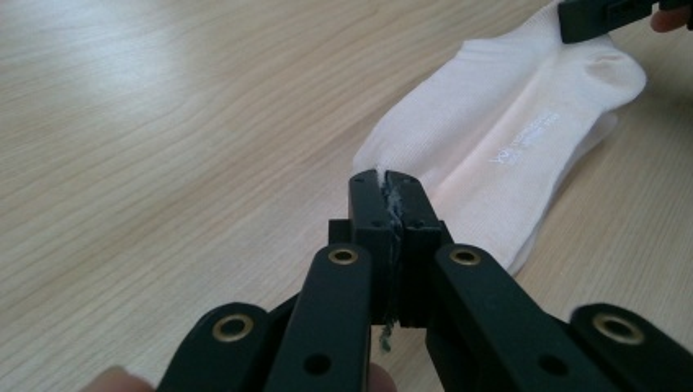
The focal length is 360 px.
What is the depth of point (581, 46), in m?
0.191
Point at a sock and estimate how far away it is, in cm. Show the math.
Pixel: (489, 131)
Edge pixels: (435, 73), (570, 165)
Size in pixels = √((570 - 435)² + (165 - 73)²) = 163 px
True size ≈ 7.7 cm
Depth = focal length · true size / size in pixels = 360 · 7.7 / 163 = 17.0 cm
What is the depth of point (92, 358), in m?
0.120
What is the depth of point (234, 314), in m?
0.062
